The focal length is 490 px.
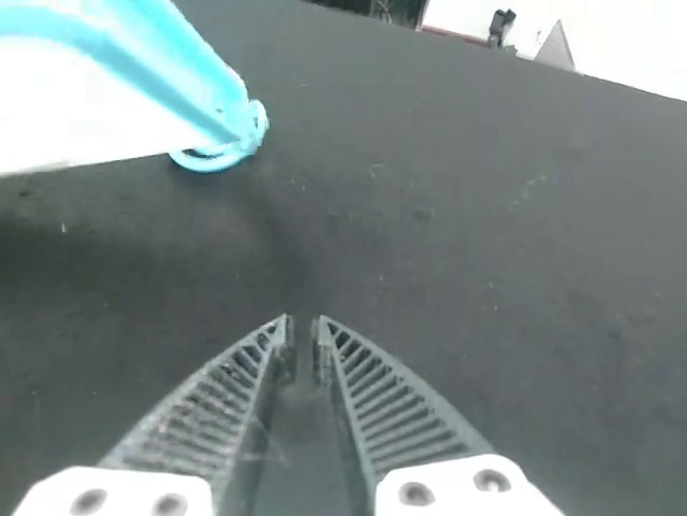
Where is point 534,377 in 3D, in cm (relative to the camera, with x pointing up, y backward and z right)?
(-5.8, -22.9, 9.2)

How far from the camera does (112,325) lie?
22.0 centimetres

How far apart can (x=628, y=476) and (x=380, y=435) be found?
180 mm

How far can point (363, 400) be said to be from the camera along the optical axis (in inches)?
3.88

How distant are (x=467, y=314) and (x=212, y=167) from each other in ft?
0.51

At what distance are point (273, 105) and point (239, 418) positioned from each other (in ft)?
0.81

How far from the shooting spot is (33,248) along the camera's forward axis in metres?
0.23

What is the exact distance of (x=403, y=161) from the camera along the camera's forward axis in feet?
0.96

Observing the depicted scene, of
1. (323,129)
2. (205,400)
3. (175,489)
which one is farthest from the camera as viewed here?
(323,129)

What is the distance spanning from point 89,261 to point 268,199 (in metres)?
0.09

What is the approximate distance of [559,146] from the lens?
0.32 m

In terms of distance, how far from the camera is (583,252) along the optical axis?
0.27 meters

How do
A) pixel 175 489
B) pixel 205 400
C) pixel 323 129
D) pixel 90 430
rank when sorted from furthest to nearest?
pixel 323 129, pixel 90 430, pixel 205 400, pixel 175 489

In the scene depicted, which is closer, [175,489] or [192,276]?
[175,489]

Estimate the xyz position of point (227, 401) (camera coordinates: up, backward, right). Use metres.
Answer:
(-0.030, -0.099, -0.022)

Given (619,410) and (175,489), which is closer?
(175,489)

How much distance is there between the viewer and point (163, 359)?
21.4 cm

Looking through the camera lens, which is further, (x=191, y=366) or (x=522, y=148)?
(x=522, y=148)

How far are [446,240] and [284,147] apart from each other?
0.11m

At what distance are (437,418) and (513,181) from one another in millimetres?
234

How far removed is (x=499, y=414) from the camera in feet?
0.72

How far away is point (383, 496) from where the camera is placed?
0.07m

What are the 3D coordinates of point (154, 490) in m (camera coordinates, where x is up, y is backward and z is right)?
(-0.035, -0.072, -0.027)
